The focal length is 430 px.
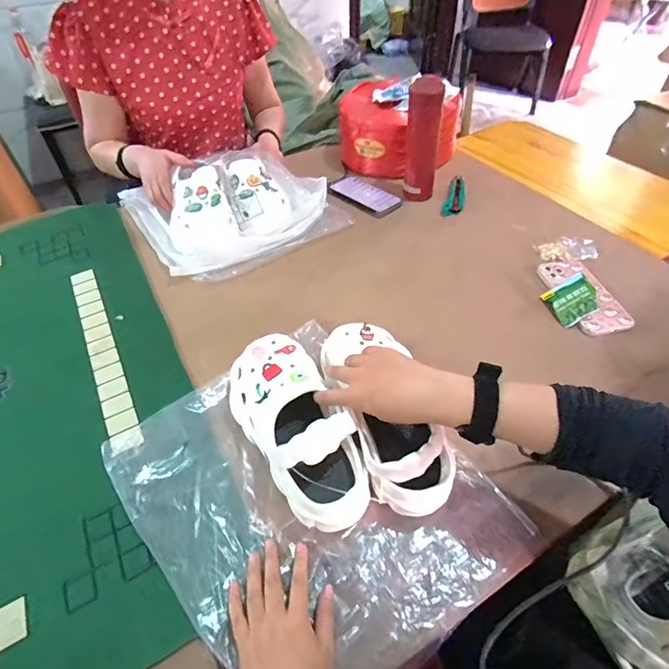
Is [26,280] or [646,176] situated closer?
[26,280]

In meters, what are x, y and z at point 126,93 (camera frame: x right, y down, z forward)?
(-0.423, -0.490, 0.866)

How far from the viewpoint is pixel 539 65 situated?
2.191 metres

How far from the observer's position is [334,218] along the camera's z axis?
2.751 ft

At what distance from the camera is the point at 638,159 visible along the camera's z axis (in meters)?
1.559

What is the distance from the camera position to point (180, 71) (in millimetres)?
876

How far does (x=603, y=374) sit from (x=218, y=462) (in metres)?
0.544

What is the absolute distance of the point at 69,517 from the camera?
1.578 ft

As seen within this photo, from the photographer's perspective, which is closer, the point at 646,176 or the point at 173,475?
the point at 173,475

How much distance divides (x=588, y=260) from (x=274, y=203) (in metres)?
0.557

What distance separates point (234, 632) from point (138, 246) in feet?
2.168

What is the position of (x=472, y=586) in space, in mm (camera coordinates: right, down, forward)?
(143, 261, 442)

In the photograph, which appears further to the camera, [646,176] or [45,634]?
[646,176]

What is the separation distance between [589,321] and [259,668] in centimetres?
60.8

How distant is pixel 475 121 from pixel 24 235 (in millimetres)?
2291

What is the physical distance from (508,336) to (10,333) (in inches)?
30.35

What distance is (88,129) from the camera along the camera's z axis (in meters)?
0.920

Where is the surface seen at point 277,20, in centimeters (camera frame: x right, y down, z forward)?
(-23.2, -127.3, 172.8)

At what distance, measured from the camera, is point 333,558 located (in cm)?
46.1

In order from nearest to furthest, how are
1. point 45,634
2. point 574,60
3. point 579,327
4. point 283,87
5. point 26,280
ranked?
point 45,634
point 579,327
point 26,280
point 283,87
point 574,60

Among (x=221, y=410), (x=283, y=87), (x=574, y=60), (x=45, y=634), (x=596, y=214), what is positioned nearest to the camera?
(x=45, y=634)

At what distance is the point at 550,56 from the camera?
2173 mm

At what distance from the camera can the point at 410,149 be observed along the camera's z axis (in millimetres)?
826
